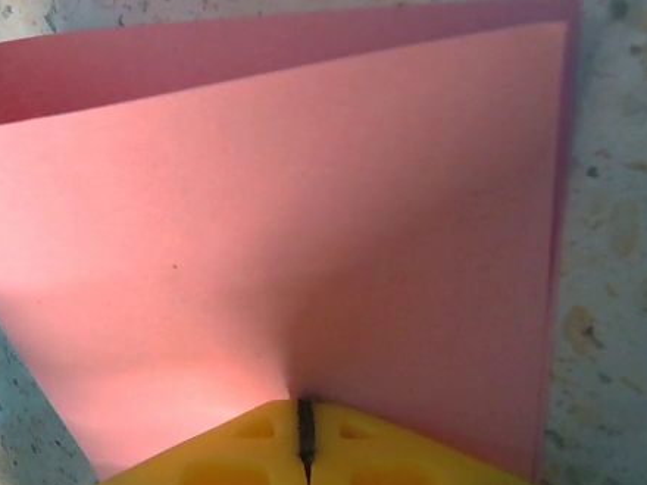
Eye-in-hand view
the spot at <222, 94> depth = 7.2cm.
dist the spot at <456, 9> to the spot at <222, 94> = 3.0cm.
range to the spot at <59, 74> = 8.5cm.
the spot at <305, 224> or the spot at <159, 332> farther away = The spot at <159, 332>.
the spot at <109, 163> depth from viewpoint = 8.3cm.
